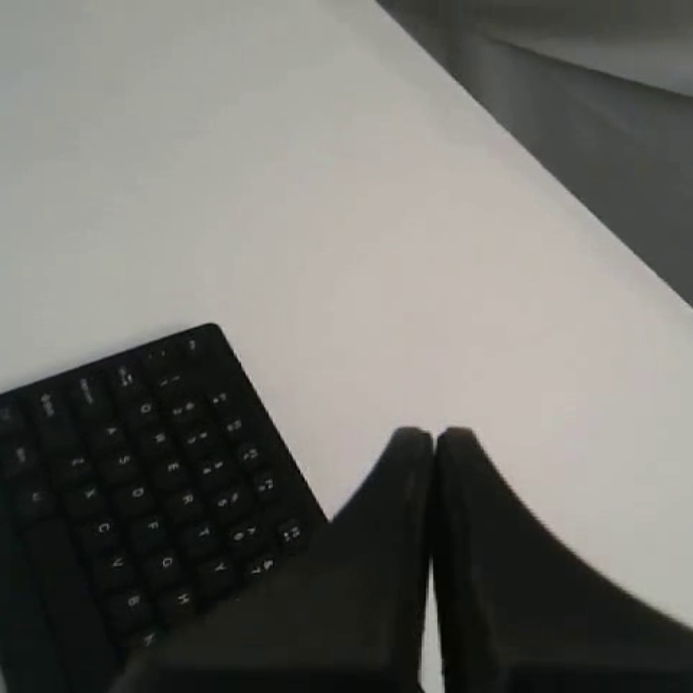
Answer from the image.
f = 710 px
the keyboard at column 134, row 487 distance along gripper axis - 19.5 centimeters
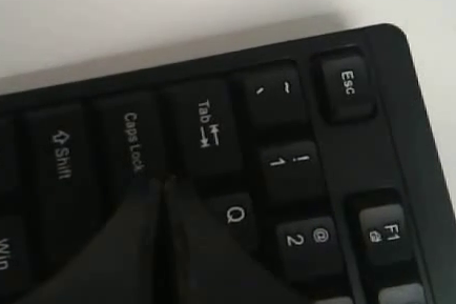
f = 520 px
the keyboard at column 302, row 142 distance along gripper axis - 1.8 centimeters
